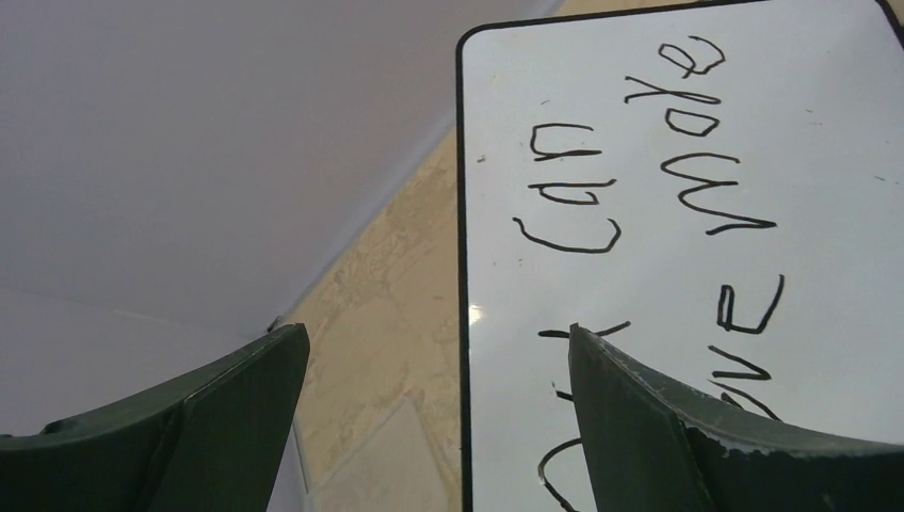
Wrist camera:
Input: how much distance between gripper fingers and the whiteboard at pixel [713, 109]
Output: ~0.258 m
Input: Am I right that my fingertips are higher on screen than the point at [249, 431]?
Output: yes
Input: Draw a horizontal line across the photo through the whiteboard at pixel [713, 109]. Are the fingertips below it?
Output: yes
